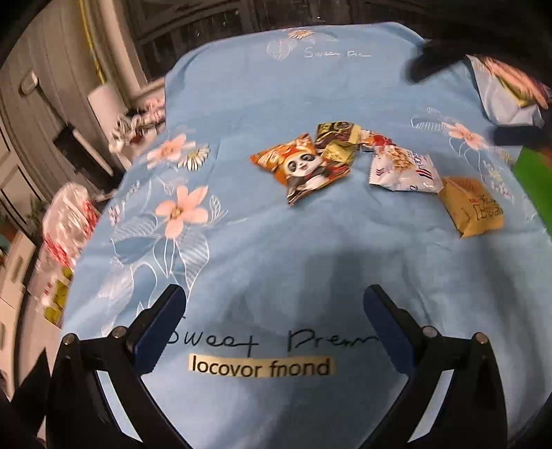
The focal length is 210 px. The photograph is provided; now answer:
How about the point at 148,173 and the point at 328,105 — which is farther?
the point at 328,105

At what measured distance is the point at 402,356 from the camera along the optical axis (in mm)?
60

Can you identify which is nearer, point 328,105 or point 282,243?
point 282,243

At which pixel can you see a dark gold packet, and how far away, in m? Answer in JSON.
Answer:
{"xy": [339, 137], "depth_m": 0.206}

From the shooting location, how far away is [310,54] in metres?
0.379

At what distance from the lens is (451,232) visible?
15.1 cm

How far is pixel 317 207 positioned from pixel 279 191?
47 mm

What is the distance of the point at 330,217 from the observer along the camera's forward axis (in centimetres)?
19.0

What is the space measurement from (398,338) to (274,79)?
0.514 m

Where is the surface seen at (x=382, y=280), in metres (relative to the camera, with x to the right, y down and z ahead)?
(0.079, 0.042, 0.141)

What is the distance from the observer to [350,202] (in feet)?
0.649

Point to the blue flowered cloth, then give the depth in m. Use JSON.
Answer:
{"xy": [269, 249], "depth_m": 0.177}

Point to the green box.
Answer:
(535, 179)

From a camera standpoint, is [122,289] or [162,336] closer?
[162,336]

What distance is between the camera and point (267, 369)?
0.373 feet

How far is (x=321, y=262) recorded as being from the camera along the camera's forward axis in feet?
0.529

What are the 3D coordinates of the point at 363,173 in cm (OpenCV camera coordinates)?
(9.9, -5.8, 22.3)

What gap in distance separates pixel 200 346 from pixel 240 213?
5.09 inches

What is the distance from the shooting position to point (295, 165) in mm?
196

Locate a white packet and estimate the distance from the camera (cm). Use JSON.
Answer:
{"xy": [403, 170], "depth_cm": 17.4}

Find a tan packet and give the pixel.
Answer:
[469, 207]

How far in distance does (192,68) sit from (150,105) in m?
0.181

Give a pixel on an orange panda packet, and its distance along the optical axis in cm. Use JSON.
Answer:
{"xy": [304, 167], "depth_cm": 19.2}
